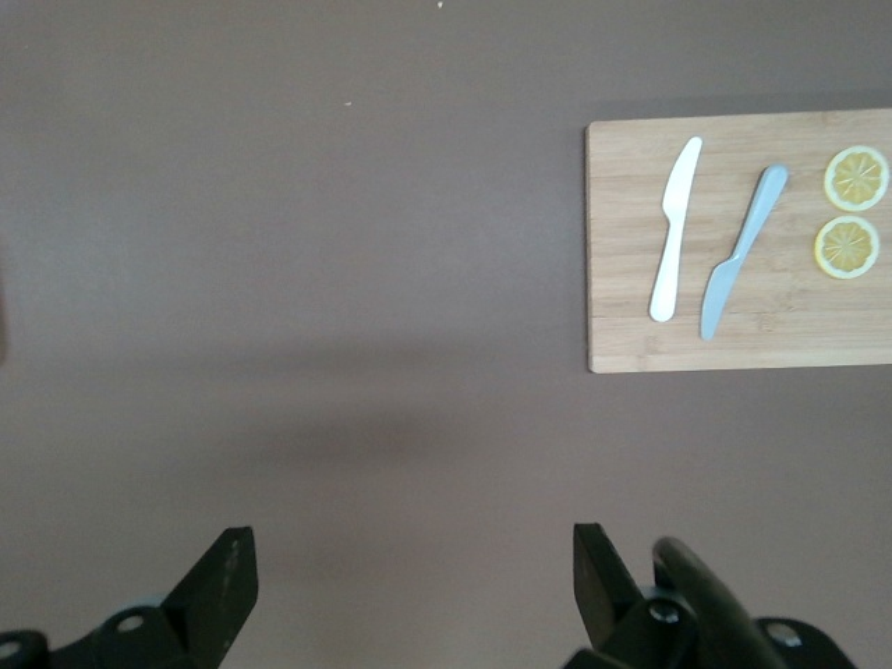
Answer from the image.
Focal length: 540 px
The gripper's remaining advance to be level with the white knife seen at (679, 181) is 35.1 cm.
Relative to where the gripper currently aims, the white knife seen at (679, 181) lies 22.7 cm to the right and 16.3 cm up.
